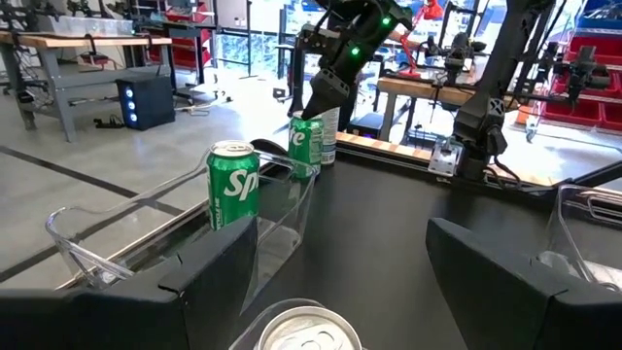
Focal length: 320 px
How far should you strafe to line up with the white logo located at x=245, y=185? Lining my fingers up with the white logo located at x=245, y=185 takes a sideways move of 98 millimetres to the left.
How much more forward travel do the fingers need to be level with the white logo located at x=245, y=185? Depth-wise, along the approach, the white logo located at x=245, y=185 lies in front of the fingers by 274 millimetres.
